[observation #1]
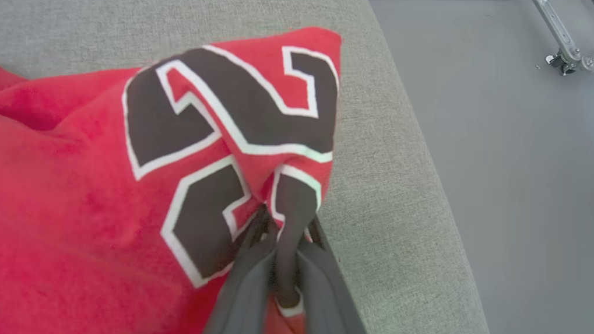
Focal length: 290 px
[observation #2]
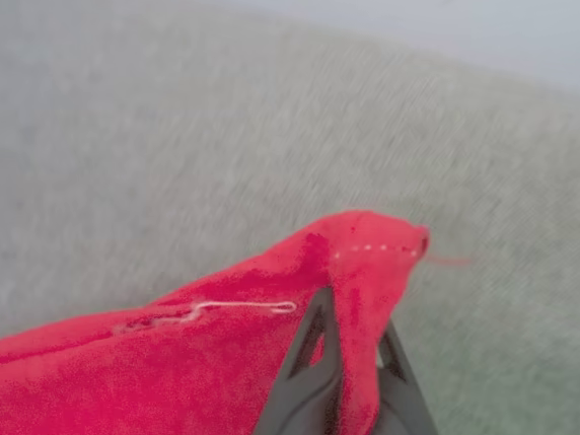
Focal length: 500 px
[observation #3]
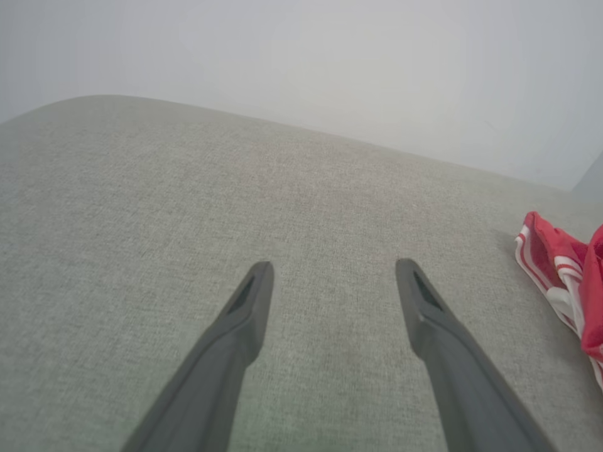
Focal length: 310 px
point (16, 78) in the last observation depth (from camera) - 61.3 cm
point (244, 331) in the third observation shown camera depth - 8.2 cm
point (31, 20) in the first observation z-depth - 17.2 cm
